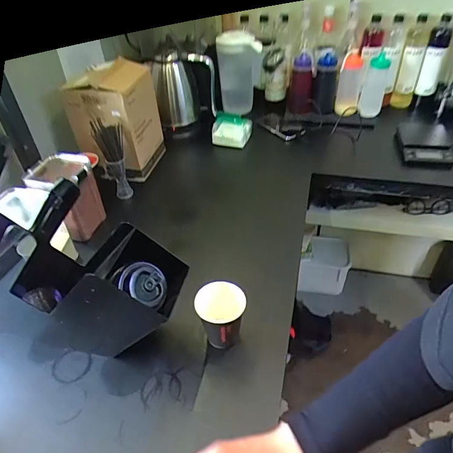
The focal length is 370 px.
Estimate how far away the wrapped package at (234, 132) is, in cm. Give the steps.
Edges: (212, 126), (251, 136)
True size ≈ 11.2 cm
Size in the image = √((251 - 212)² + (136 - 126)²) = 40 px
Distance from the camera = focal length × true size / size in the image = 370 × 11.2 / 40 = 103.6 cm
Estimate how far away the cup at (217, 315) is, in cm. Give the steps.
Edges: (220, 281), (220, 349)
True size ≈ 11.2 cm
Size in the image = 349 - 281 = 68 px
Distance from the camera = focal length × true size / size in the image = 370 × 11.2 / 68 = 60.9 cm
